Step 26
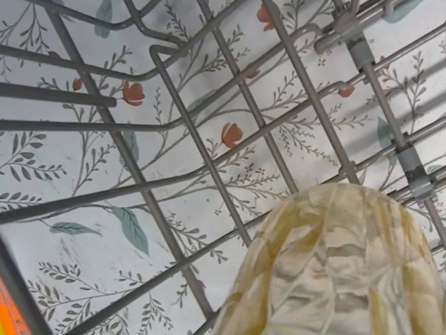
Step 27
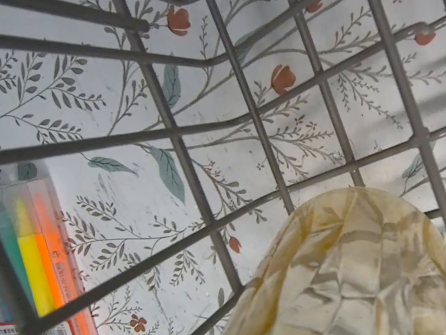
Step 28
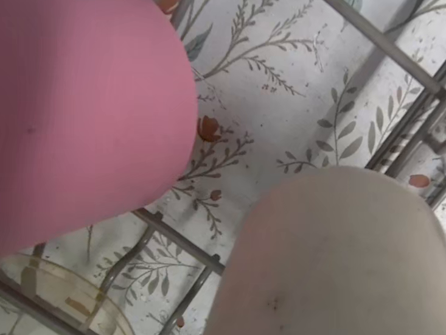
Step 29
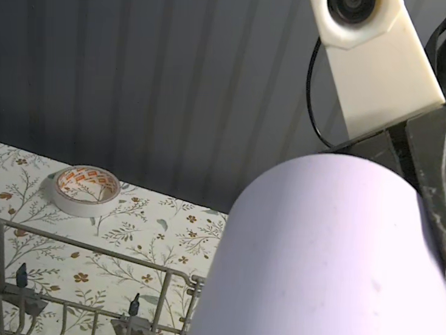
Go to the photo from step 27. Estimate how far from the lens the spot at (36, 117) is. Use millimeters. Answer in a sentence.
It's about 342 millimeters away.
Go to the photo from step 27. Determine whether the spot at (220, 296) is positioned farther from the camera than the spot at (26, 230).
no
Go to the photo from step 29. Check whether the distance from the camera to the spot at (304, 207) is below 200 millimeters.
yes
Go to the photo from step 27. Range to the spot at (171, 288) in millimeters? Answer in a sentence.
That's 303 millimeters.
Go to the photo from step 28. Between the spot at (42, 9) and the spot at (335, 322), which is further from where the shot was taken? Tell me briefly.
The spot at (42, 9), by depth.
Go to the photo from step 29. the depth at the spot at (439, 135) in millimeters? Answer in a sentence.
It's 150 millimeters away.
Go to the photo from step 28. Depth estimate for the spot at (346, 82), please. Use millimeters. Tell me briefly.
177 millimeters from the camera.
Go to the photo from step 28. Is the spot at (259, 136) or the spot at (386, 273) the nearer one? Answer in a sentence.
The spot at (386, 273) is nearer the lens.
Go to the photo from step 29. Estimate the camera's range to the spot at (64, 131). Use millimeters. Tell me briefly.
Maybe 797 millimeters.
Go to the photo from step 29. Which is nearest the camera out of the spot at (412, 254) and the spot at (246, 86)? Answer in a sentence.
The spot at (412, 254) sits closer.
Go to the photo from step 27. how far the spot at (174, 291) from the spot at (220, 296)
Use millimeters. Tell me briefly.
Somewhere around 37 millimeters.
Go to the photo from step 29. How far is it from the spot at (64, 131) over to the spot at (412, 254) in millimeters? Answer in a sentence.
I get 763 millimeters.
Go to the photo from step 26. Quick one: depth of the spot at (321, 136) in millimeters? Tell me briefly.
Maybe 255 millimeters.
